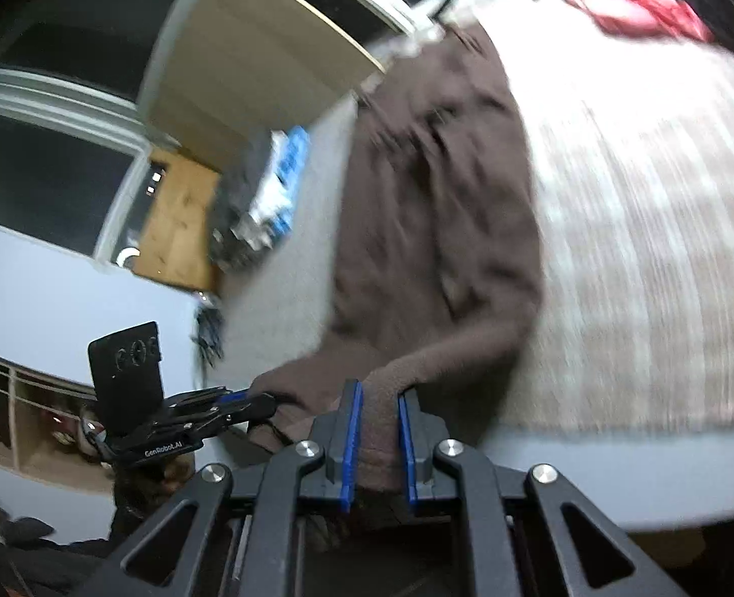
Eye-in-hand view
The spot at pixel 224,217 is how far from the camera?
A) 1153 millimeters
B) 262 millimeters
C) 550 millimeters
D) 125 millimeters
C)

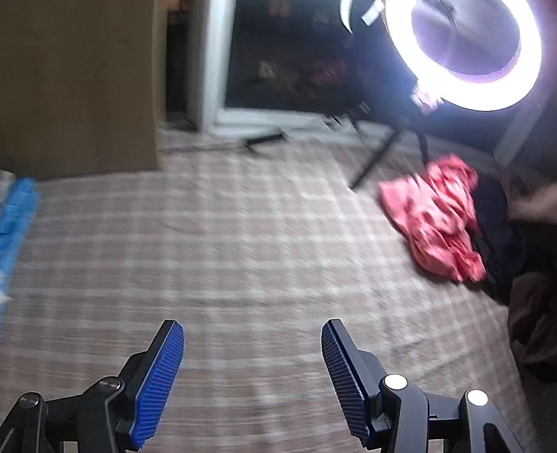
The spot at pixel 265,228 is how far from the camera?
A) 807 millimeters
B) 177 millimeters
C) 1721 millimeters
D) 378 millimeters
D)

